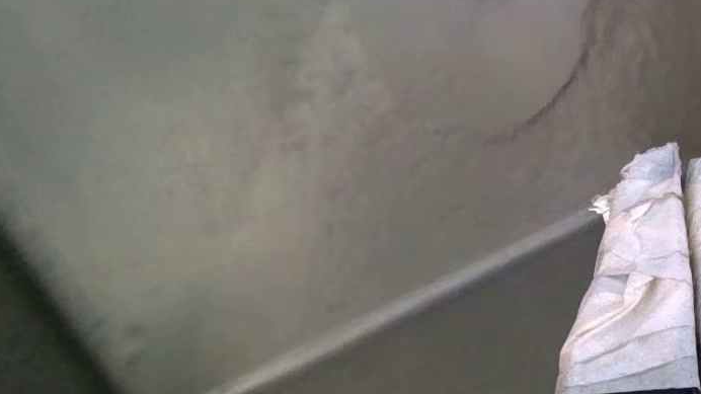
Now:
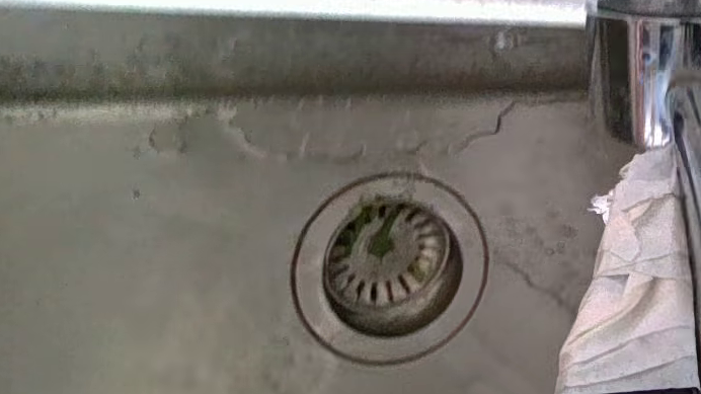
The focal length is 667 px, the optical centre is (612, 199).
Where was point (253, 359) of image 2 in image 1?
out of view
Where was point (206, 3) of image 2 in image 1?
out of view
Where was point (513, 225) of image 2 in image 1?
out of view
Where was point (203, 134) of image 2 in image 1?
out of view
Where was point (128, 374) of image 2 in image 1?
out of view
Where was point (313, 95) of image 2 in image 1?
out of view
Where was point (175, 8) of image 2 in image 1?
out of view
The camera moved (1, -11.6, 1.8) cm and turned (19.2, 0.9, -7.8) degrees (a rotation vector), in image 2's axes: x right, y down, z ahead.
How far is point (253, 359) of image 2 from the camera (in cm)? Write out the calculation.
Match in image 1: out of view, so can't triangulate
Depth ≈ 36.9 cm
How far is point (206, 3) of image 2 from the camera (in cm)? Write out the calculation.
Match in image 1: out of view, so can't triangulate
Depth ≈ 16.7 cm
